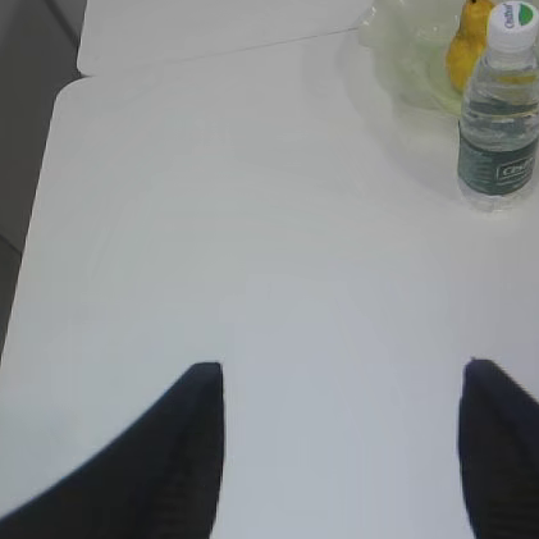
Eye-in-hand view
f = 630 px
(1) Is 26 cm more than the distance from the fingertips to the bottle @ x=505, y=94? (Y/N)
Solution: N
